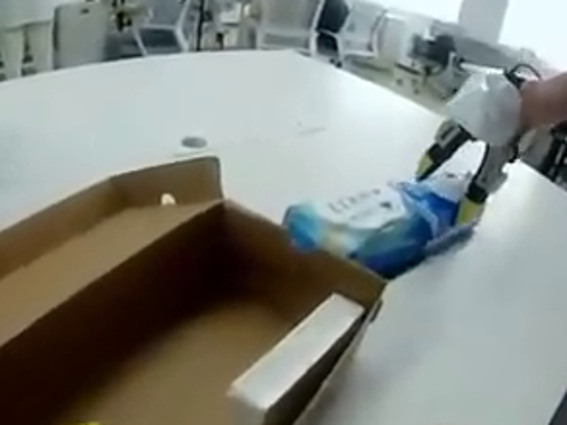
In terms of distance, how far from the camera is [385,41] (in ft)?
13.96

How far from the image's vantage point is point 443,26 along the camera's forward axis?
4767 mm

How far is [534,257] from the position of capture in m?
0.53

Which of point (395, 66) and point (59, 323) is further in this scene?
point (395, 66)

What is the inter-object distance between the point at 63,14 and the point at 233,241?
3.06 m

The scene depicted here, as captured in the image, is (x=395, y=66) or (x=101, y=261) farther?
(x=395, y=66)

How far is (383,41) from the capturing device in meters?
4.23

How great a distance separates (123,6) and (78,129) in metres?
2.91

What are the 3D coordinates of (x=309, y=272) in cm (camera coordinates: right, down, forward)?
(2.1, 4.7, 32.1)

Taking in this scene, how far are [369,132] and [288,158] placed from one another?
239 mm

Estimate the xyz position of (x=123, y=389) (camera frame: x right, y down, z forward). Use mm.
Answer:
(-118, 129, 267)

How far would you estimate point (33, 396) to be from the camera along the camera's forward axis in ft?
0.71

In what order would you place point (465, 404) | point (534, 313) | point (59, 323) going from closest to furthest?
point (59, 323) → point (465, 404) → point (534, 313)

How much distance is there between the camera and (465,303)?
419mm

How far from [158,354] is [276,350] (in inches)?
4.28

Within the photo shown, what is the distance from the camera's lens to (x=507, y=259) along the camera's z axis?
511mm

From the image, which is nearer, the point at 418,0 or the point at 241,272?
the point at 241,272

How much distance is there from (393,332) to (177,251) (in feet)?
0.69

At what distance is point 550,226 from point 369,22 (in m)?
3.79

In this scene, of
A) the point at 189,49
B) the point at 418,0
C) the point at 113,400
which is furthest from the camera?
the point at 418,0

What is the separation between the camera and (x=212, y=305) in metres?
0.35

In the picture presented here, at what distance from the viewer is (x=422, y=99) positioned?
12.949 ft

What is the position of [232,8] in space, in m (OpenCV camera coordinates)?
(-0.473, -2.023, 3.695)
